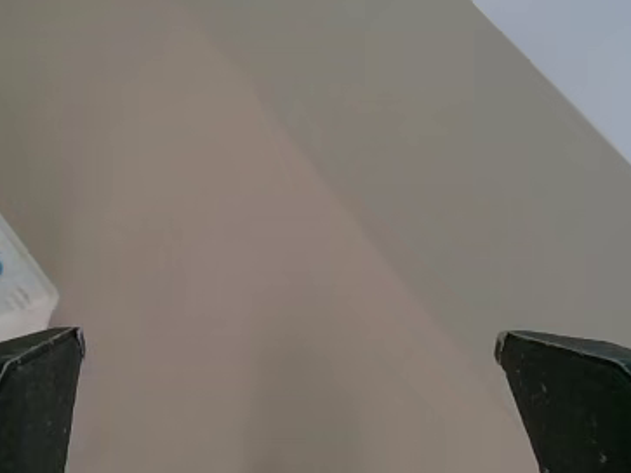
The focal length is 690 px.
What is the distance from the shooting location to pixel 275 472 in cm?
25.6

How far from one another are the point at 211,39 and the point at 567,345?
1.125 feet

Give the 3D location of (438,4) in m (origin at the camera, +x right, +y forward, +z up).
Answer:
(0.099, 0.584, 0.189)

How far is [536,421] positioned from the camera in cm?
9.6

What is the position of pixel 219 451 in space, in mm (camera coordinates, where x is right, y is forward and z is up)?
(-36, 251, -81)

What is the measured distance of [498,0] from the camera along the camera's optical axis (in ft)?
1.882

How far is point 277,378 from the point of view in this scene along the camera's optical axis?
0.925 ft

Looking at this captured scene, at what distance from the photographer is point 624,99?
1.809 feet

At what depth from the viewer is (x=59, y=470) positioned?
88 mm

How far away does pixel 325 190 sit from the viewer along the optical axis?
0.371 m

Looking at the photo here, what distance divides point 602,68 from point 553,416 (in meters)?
0.521

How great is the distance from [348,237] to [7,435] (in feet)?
0.965

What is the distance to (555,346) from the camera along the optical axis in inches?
3.61

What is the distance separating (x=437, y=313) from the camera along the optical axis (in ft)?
1.179

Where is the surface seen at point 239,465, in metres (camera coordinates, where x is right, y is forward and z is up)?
(-0.029, 0.251, -0.086)

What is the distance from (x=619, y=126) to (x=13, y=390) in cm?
56.3
